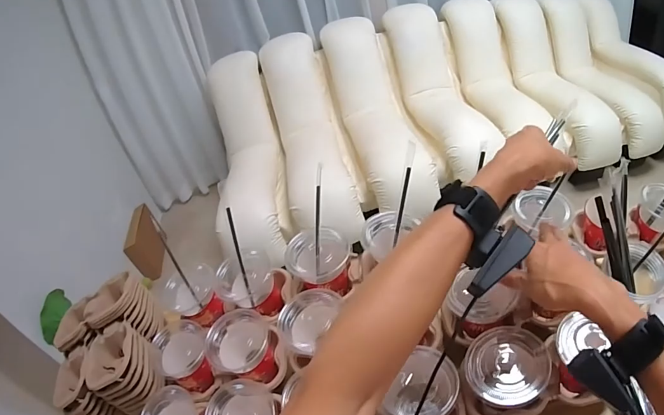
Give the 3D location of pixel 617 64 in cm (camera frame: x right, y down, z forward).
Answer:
(140.4, -82.0, 154.6)

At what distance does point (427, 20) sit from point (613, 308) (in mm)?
1692

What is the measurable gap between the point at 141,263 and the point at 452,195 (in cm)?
168.2

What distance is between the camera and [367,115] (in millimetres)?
1771

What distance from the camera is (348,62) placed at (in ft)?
5.758

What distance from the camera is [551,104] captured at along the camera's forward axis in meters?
1.527

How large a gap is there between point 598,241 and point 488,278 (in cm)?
34.2

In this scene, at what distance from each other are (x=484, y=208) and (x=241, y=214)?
116.7 centimetres

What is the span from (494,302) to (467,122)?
89.9cm

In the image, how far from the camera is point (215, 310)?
598mm

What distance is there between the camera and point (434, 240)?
0.286m

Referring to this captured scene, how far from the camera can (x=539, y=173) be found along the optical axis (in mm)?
333

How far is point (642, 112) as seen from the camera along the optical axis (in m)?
1.315

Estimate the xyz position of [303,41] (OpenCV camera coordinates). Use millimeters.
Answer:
(-169, -779, 1740)

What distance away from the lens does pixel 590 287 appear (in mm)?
277

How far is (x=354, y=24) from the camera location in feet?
5.637

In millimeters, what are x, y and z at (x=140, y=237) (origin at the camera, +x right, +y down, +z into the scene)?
(-925, 108, 1710)

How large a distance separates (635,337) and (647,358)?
0.023m
